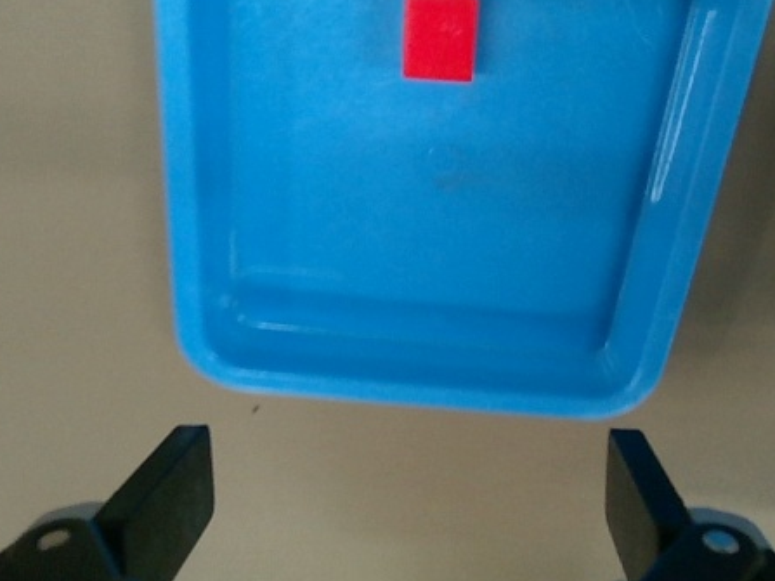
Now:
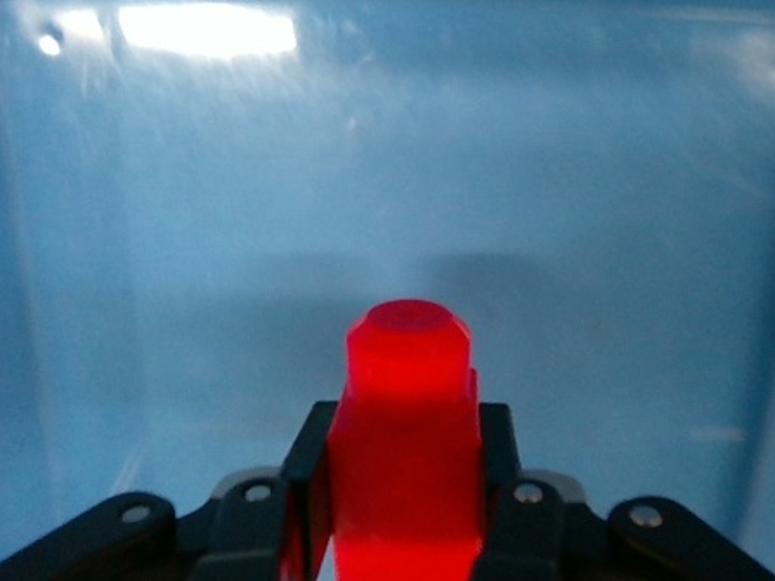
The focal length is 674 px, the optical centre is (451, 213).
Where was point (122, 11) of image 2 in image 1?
out of view
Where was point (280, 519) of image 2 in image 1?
on the gripper
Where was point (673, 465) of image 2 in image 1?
[610, 111]
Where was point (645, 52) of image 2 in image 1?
out of view
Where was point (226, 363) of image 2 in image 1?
[341, 9]
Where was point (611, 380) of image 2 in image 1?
[576, 45]
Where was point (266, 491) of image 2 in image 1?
on the gripper
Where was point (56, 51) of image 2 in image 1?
out of view
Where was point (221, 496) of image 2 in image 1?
on the gripper
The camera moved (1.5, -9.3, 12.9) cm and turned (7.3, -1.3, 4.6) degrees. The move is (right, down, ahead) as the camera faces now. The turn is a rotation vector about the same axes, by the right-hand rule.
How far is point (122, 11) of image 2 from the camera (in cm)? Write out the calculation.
In image 1: out of view, so can't triangulate
Depth ≈ 16.2 cm
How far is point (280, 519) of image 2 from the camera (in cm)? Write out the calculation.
In image 1: it moves with the camera, so can't triangulate
Depth ≈ 10.8 cm
